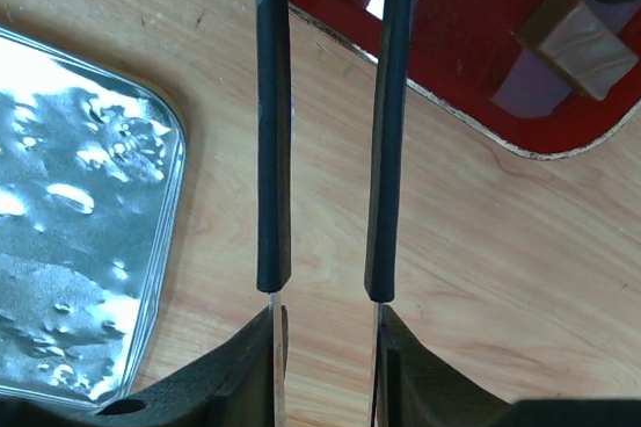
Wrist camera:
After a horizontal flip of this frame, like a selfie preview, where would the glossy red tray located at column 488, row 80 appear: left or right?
left

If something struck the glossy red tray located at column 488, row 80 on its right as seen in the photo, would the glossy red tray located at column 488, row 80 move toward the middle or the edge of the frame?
the middle

